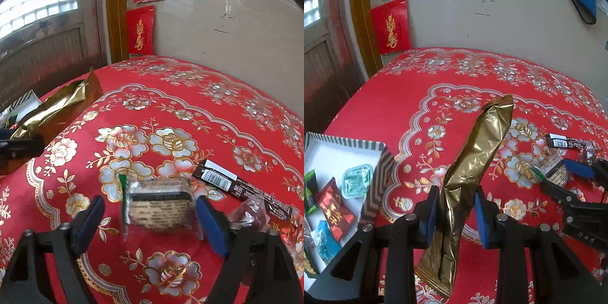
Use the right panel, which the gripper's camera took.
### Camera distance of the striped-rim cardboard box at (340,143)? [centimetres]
17.1

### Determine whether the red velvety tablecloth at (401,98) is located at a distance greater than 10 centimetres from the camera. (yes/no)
Yes.

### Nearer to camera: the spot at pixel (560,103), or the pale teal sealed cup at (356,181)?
pale teal sealed cup at (356,181)

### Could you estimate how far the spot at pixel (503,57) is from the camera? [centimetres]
41.3

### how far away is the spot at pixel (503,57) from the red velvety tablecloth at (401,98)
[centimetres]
38.8

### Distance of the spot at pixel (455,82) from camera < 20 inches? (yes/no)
Yes.

